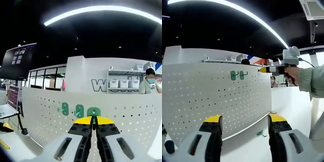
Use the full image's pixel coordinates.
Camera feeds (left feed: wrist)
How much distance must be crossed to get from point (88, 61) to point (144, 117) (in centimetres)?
297.4

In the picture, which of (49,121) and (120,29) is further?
(120,29)

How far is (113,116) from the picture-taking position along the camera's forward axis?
166mm

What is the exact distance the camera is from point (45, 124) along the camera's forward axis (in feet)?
0.799

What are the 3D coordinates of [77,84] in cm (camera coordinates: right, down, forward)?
(-14.7, 12.0, 270.5)

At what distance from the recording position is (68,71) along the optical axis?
9.688 feet

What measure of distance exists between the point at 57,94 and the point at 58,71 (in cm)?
401.0

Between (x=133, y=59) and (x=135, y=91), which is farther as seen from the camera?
(x=133, y=59)

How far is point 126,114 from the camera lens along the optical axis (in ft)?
0.505

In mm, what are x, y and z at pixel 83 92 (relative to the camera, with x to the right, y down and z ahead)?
(108, 424, 2750)

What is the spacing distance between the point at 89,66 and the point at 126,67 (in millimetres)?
1530

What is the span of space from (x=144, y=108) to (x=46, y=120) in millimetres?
360

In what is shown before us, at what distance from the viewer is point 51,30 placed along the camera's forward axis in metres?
1.761

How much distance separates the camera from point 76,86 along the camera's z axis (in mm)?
2700

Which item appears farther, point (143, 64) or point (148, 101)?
point (143, 64)

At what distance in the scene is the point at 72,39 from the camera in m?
2.209

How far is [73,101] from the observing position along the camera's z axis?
211 millimetres
